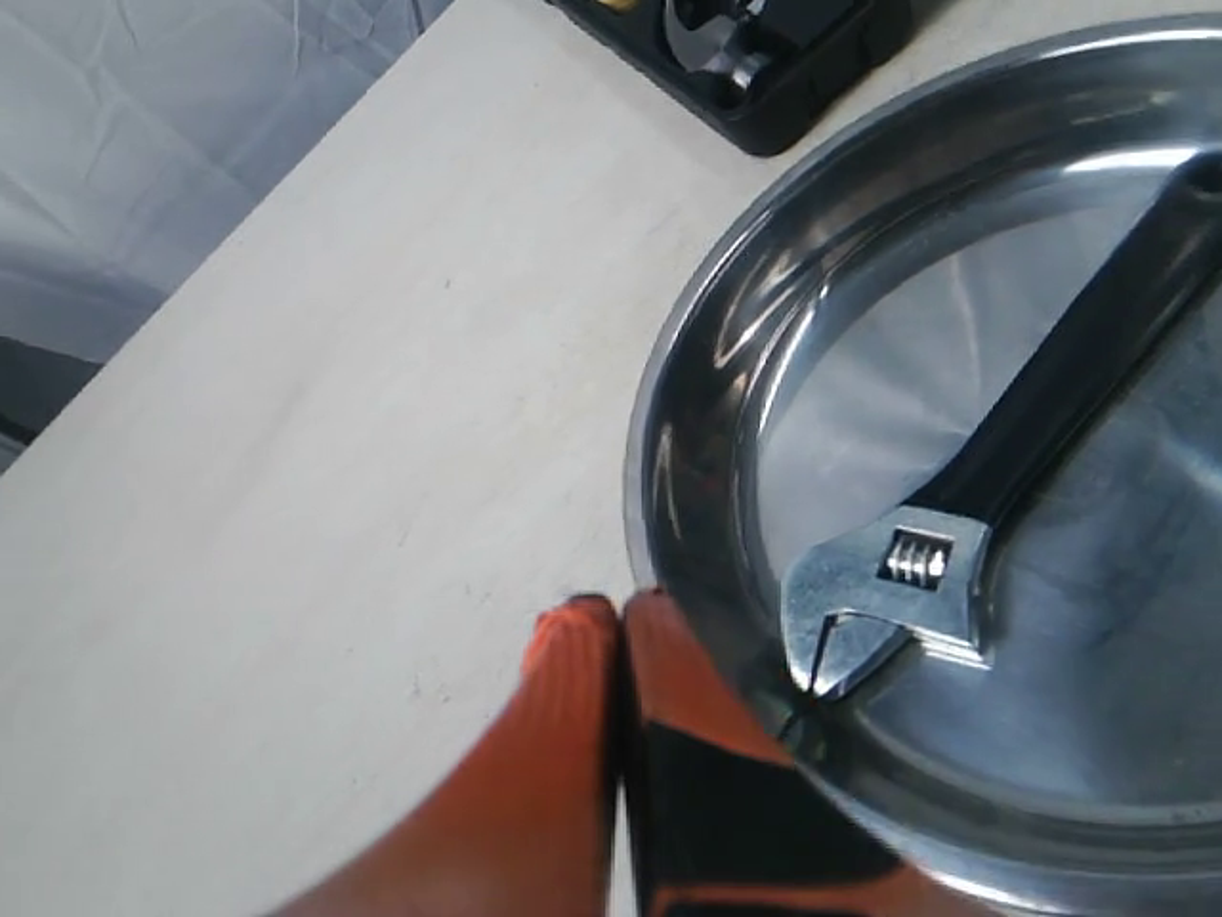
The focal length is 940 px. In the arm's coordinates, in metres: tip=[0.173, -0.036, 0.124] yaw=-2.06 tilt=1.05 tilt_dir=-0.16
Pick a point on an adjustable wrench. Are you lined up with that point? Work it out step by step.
Adjustable wrench: at (993, 514)
Going straight down, the gripper lands at: (911, 859)
Offset right in the picture: about 0.037 m
Offset up in the picture: about 0.077 m
Picture right, in the arm's axes = (cos(yaw), sin(yaw)) = (cos(-2.06), sin(-2.06)) = (-0.470, -0.883)
Picture up, in the arm's axes = (-sin(yaw), cos(yaw)) = (0.883, -0.470)
Move = offset right * picture right + offset up * picture up = 0.037 * (-0.470, -0.883) + 0.077 * (0.883, -0.470) = (0.051, -0.069) m
New position = tip + move = (0.173, -0.036) + (0.051, -0.069) = (0.224, -0.105) m
Distance to move = sqrt(0.051^2 + (-0.069)^2) = 0.086 m
Lined up (within 0.02 m)? 0.086 >= 0.02, so no
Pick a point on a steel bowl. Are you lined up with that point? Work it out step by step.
Steel bowl: at (669, 421)
Going straight down, the gripper lands at: (911, 859)
Offset right in the picture: about -0.042 m
Offset up in the picture: about 0.117 m
Picture right, in the arm's axes = (cos(yaw), sin(yaw)) = (cos(-2.06), sin(-2.06)) = (-0.470, -0.883)
Picture up, in the arm's axes = (-sin(yaw), cos(yaw)) = (0.883, -0.470)
Move = offset right * picture right + offset up * picture up = -0.042 * (-0.470, -0.883) + 0.117 * (0.883, -0.470) = (0.123, -0.018) m
New position = tip + move = (0.173, -0.036) + (0.123, -0.018) = (0.296, -0.054) m
Distance to move = sqrt(0.123^2 + (-0.018)^2) = 0.124 m
Lined up (within 0.02 m)? 0.124 >= 0.02, so no
